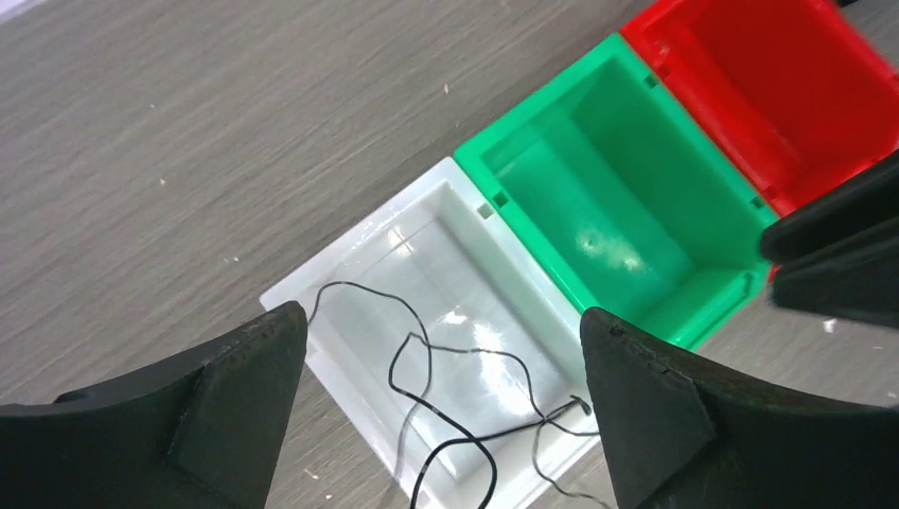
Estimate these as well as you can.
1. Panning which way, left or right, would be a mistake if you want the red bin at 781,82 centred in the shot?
left
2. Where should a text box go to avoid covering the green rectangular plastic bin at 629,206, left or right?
left
